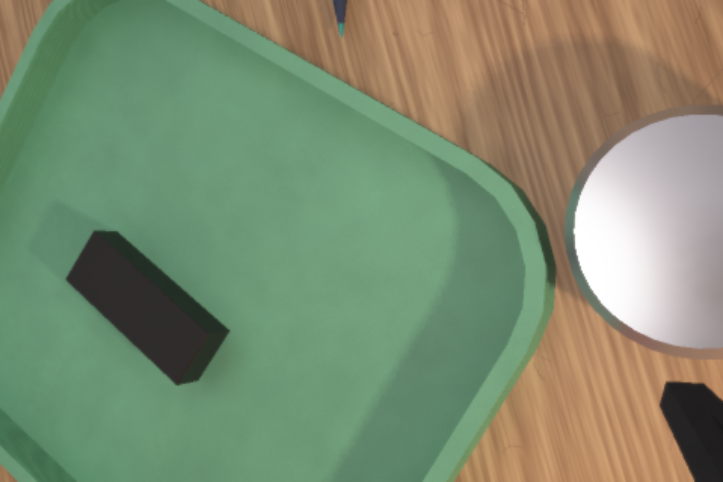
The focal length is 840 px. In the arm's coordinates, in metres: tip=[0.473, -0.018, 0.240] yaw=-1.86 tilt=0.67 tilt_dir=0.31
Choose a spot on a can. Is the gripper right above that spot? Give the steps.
Can: at (687, 231)
Going straight down, the gripper lands at: (567, 310)
Error right in the picture ~ 0.042 m
Error up in the picture ~ 0.029 m
Picture right, in the arm's axes = (cos(yaw), sin(yaw)) = (cos(-1.86), sin(-1.86)) = (-0.285, -0.958)
Picture up, in the arm's axes = (-sin(yaw), cos(yaw)) = (0.958, -0.285)
Move = error right * picture right + error up * picture up = 0.042 * (-0.285, -0.958) + 0.029 * (0.958, -0.285) = (0.016, -0.049) m
Target = tip + move = (0.473, -0.018) + (0.016, -0.049) = (0.489, -0.067) m
Length of the move = sqrt(0.016**2 + (-0.049)**2) = 0.052 m
Lined up (within 0.02 m)? 0.052 >= 0.02, so no
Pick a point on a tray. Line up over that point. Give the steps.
Tray: at (254, 231)
Going straight down, the gripper lands at: (567, 310)
Error right in the picture ~ -0.138 m
Error up in the picture ~ 0.029 m
Picture right, in the arm's axes = (cos(yaw), sin(yaw)) = (cos(-1.86), sin(-1.86)) = (-0.285, -0.958)
Picture up, in the arm's axes = (-sin(yaw), cos(yaw)) = (0.958, -0.285)
Move = error right * picture right + error up * picture up = -0.138 * (-0.285, -0.958) + 0.029 * (0.958, -0.285) = (0.067, 0.124) m
Target = tip + move = (0.473, -0.018) + (0.067, 0.124) = (0.540, 0.106) m
Length of the move = sqrt(0.067**2 + 0.124**2) = 0.141 m
Lined up already (within 0.02 m)? 0.141 >= 0.02, so no
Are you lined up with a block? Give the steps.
Block: at (147, 307)
Going straight down, the gripper lands at: (567, 310)
Error right in the picture ~ -0.182 m
Error up in the picture ~ -0.007 m
Picture right, in the arm's axes = (cos(yaw), sin(yaw)) = (cos(-1.86), sin(-1.86)) = (-0.285, -0.958)
Picture up, in the arm's axes = (-sin(yaw), cos(yaw)) = (0.958, -0.285)
Move = error right * picture right + error up * picture up = -0.182 * (-0.285, -0.958) + (-0.007) * (0.958, -0.285) = (0.045, 0.176) m
Target = tip + move = (0.473, -0.018) + (0.045, 0.176) = (0.518, 0.158) m
Length of the move = sqrt(0.045**2 + 0.176**2) = 0.182 m
Lined up (within 0.02 m)? 0.182 >= 0.02, so no
